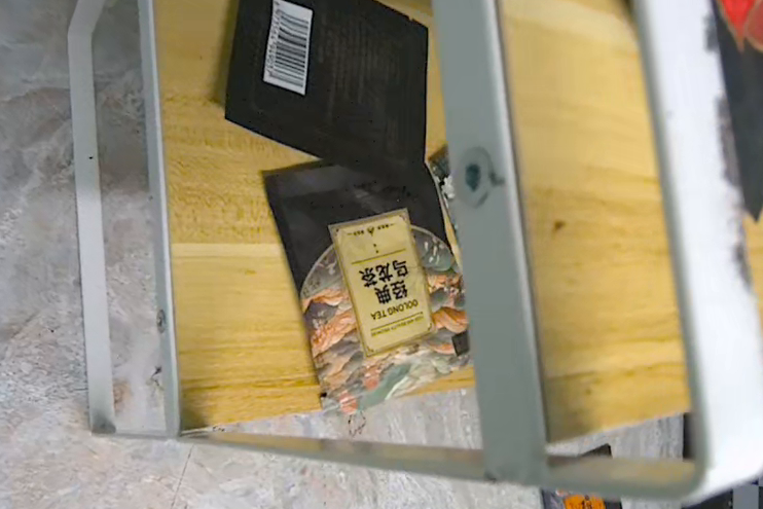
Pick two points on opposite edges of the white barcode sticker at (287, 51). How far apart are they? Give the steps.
Physical size ≈ 3.4 cm
Edges: (283, 88), (293, 3)
Apparent size = sqrt((293 - 283)^2 + (88 - 3)^2) = 86 px
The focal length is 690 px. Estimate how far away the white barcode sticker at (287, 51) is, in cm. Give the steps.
Distance from the camera = focal length * physical size / apparent size = 690 * 3.4 / 86 = 27.3 cm
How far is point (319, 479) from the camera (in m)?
0.428
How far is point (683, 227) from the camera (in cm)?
7.2
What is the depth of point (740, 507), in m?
0.625
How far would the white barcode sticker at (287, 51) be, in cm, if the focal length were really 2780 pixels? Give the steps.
Distance from the camera = focal length * physical size / apparent size = 2780 * 3.4 / 86 = 109.9 cm
